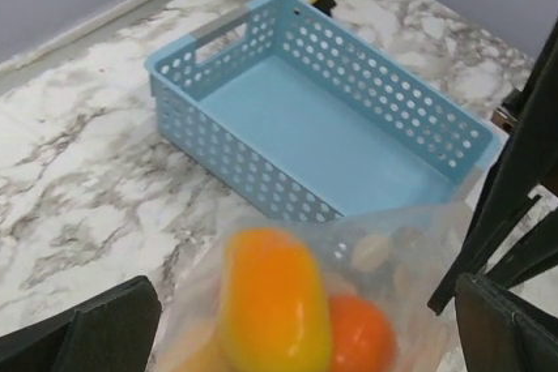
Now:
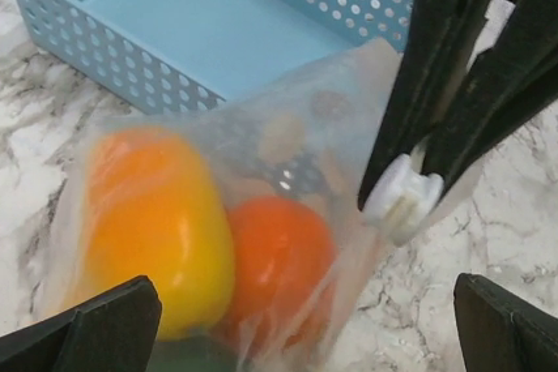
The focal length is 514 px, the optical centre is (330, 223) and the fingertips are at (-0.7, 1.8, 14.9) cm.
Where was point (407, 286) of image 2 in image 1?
[447, 360]
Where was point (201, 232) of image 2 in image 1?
[310, 317]
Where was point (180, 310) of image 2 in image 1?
out of view
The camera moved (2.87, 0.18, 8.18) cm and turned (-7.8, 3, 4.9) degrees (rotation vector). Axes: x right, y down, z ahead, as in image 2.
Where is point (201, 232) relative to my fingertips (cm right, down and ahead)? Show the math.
Match in image 1: (310, 317)
Lens distortion: small
With the camera's turn undone = (310, 317) rotated by (7.8, -3, -4.9) degrees = (289, 249)
Disparity in x = 289 − 201 = 88 px
Pixels from centre = 289 − 330 = -41 px
Depth = (focal length × move right − pixels from centre × move ahead) / disparity = (514 × 2.87 − (-41) × 8.18) / 88 = (1475.18 − (-335.38)) / 88 = 1810.56 / 88 = 20.6 cm
Right of the camera = (x − centre x) × depth / focal length = (201 − 330) × 20.6 / 514 = -5.2 cm
Down from the camera = (y − centre y) × depth / focal length = (232 − 223) × 20.6 / 514 = 0.4 cm
From the fingertips = (right, down, depth) − fingertips = (-5.2, 0.4, 20.6) − (-0.7, 1.8, 14.9) = (-4.5, -1.4, 5.7) cm
If I closed now, would that point be between the fingertips? no
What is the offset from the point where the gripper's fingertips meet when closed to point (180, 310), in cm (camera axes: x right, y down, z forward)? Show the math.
Match in image 1: out of view, so can't triangulate
Estimated depth ≈ 20.4 cm
Right of the camera = (x − centre x) × depth / focal length = (180 − 330) × 20.4 / 514 = -6.0 cm
Down from the camera = (y − centre y) × depth / focal length = (310 − 223) × 20.4 / 514 = 3.5 cm
From the fingertips = (right, down, depth) − fingertips = (-6.0, 3.5, 20.4) − (-0.7, 1.8, 14.9) = (-5.3, 1.7, 5.5) cm
If I closed now, would that point be between the fingertips? no
